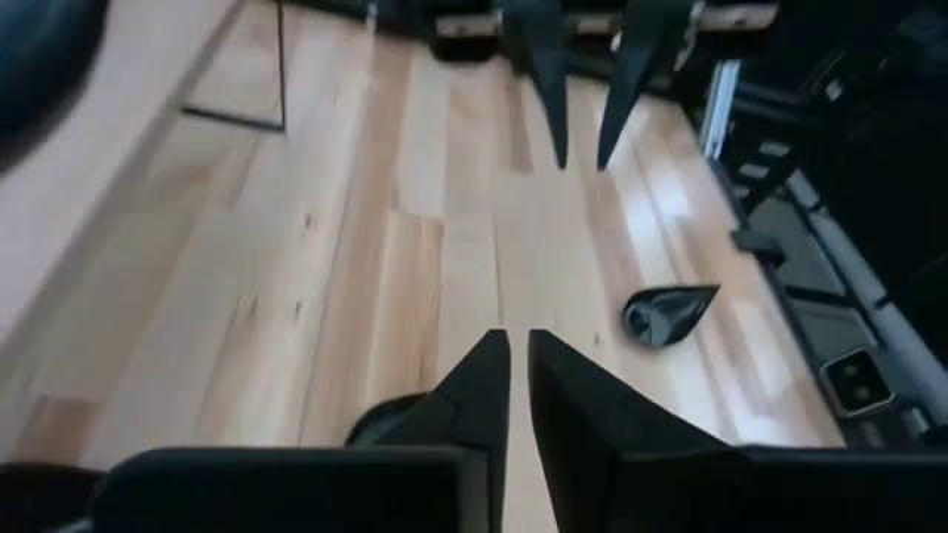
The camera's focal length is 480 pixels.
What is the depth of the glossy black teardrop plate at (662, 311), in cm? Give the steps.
Physical size ≈ 6.6 cm
Edges: (622, 318), (701, 315)
Size in the image = √((701 - 622)² + (318 - 315)²) = 79 px
Depth = focal length × physical size / size in the image = 480 × 6.6 / 79 = 40.1 cm
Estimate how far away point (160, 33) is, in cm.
21.5
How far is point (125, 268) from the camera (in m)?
0.300
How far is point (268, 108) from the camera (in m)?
0.431
